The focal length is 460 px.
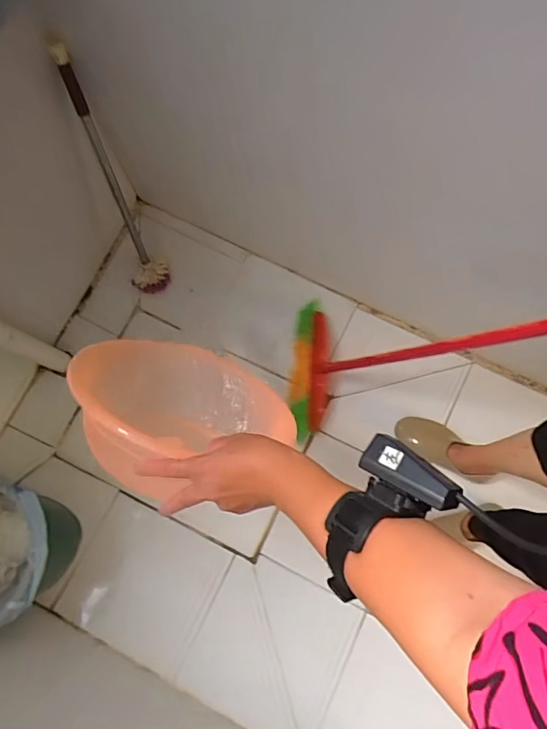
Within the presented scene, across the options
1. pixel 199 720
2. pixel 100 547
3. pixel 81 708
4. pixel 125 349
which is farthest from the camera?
pixel 100 547

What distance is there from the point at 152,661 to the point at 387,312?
0.871m

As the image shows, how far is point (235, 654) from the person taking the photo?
3.001 feet

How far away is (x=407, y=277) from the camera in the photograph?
97.3cm

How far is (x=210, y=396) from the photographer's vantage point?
0.625m

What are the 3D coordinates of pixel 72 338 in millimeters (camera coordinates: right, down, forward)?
(-462, -60, 1060)

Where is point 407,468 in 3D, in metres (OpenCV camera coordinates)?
(0.095, 0.074, 0.329)

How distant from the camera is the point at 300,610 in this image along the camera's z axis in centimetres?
95.5

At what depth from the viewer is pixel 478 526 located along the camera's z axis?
0.912m

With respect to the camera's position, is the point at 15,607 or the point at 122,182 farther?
the point at 122,182

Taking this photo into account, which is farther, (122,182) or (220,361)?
(122,182)

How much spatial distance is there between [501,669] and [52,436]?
1.006m

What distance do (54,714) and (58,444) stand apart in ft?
1.627

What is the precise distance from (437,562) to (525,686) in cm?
8.1

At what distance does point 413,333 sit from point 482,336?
0.374m

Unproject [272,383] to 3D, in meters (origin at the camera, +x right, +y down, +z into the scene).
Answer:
(-0.001, 0.045, 1.072)

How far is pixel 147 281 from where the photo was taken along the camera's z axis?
1048mm

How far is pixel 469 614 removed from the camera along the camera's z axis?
243 mm

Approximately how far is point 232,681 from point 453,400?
2.428 feet

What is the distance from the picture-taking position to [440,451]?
3.150 feet

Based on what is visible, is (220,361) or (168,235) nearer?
(220,361)

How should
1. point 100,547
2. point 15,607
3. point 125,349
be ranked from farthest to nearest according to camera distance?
point 100,547
point 15,607
point 125,349

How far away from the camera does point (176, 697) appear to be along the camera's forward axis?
0.875 metres
